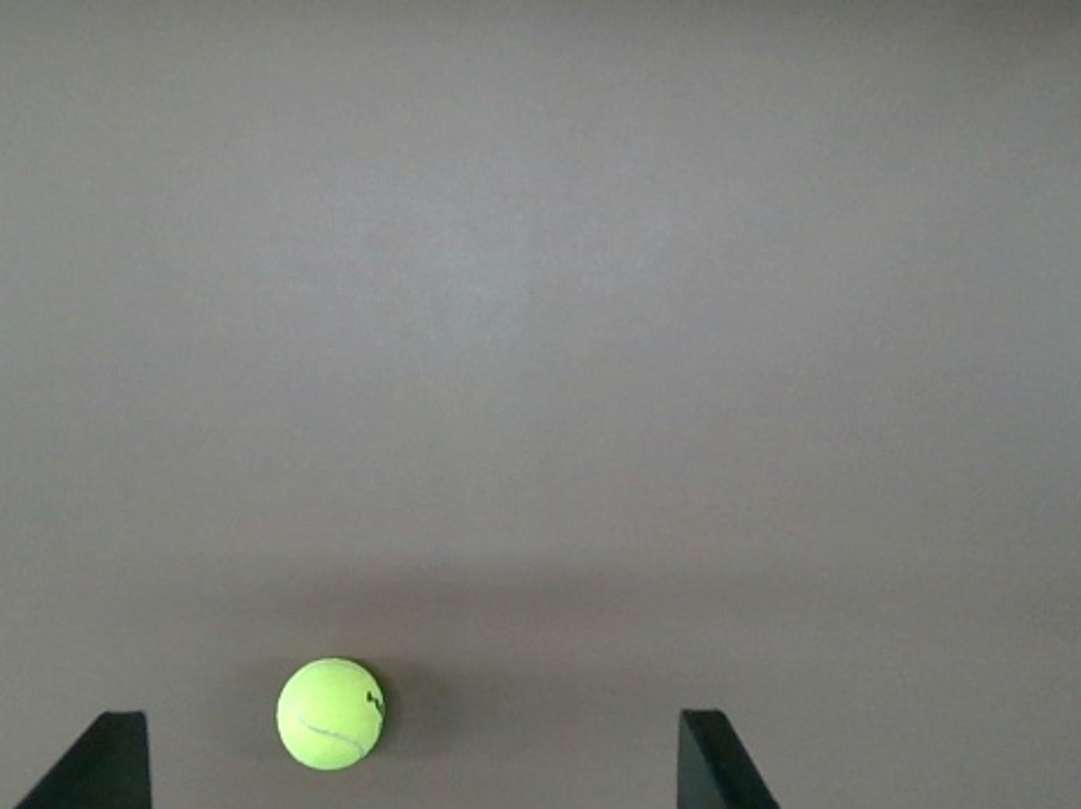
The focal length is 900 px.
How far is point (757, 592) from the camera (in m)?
0.577
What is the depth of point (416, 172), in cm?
58.1
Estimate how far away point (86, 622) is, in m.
0.587
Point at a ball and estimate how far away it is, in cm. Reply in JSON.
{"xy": [328, 715], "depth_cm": 52.3}
